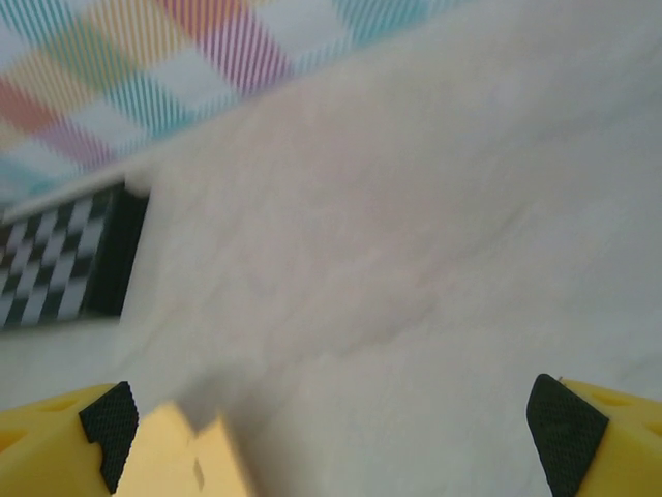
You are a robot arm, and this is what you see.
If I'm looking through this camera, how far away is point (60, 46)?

approximately 49.0 centimeters

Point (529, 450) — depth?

approximately 24.3 centimeters

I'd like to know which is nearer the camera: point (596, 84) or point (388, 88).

point (596, 84)

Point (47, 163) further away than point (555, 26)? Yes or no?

yes

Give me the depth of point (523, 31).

approximately 36.2 centimeters

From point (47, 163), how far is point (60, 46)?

approximately 27.0 centimeters

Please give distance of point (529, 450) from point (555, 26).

approximately 34.0 centimeters

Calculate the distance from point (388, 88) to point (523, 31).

approximately 13.0 centimeters

